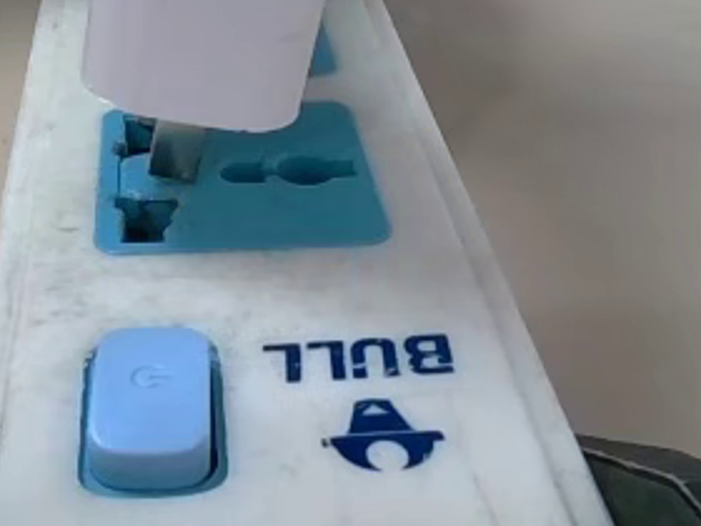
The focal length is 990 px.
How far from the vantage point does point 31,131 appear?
12.4 cm

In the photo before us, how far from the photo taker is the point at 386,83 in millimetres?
136

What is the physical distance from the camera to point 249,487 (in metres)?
0.079

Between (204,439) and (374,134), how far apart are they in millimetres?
56

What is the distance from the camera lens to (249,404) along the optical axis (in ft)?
0.284

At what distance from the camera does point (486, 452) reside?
3.33 inches

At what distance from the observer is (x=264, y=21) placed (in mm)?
88

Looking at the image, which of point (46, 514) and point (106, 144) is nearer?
point (46, 514)

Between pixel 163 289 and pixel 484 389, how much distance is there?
1.27 inches

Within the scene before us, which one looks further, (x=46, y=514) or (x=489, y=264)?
(x=489, y=264)

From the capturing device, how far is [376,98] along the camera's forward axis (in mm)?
132

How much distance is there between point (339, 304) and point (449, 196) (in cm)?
2.4

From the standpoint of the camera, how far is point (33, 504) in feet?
0.248

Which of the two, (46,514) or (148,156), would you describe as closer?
(46,514)

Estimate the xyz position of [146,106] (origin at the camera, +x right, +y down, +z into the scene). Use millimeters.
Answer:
(-19, -15, 92)

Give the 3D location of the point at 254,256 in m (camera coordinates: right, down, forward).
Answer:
(-0.010, -0.001, 0.102)

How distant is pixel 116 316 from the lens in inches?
3.72

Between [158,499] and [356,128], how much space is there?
0.059m

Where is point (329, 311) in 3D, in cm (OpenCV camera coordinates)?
(-0.2, 0.5, 9.7)
